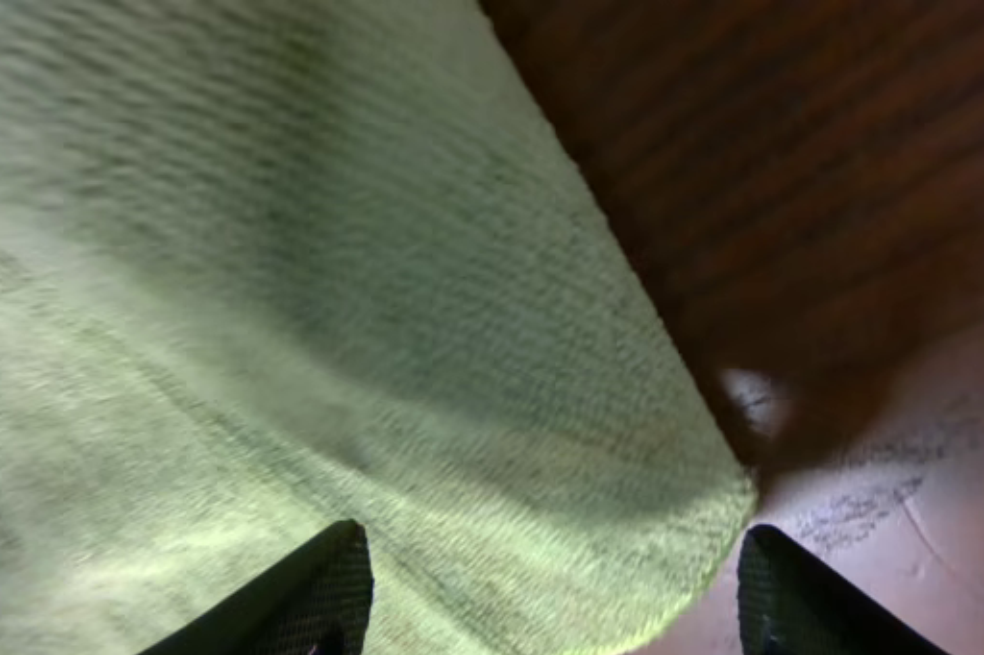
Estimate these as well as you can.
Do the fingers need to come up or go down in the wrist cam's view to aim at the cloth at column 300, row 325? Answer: up
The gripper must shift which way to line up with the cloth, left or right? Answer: left
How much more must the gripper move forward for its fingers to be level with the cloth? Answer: roughly 2.0 cm
